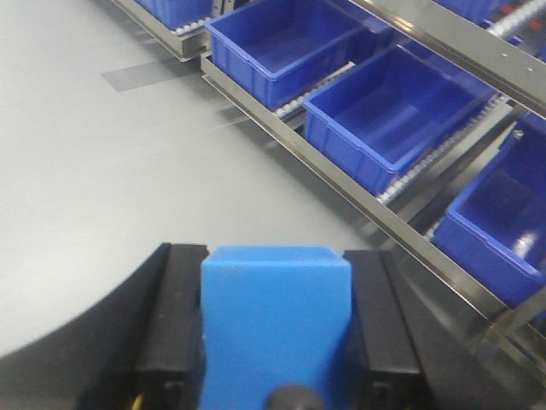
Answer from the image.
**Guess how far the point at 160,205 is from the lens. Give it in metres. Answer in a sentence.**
From the lens, the point at 160,205 is about 1.31 m away.

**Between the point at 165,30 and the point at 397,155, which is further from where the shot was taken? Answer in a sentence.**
Looking at the point at 397,155 and the point at 165,30, the one further back is the point at 165,30.

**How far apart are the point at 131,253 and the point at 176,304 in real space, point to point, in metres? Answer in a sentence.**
The point at 176,304 lies at a distance from the point at 131,253 of about 1.19 m.

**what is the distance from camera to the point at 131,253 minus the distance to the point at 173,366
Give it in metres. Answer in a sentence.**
The front-to-back separation from the point at 173,366 back to the point at 131,253 is 1.14 m.

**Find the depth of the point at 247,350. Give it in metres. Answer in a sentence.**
The z-distance from the camera to the point at 247,350 is 0.10 m.

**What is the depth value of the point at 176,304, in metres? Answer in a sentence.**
The camera sees the point at 176,304 at a depth of 0.09 m.

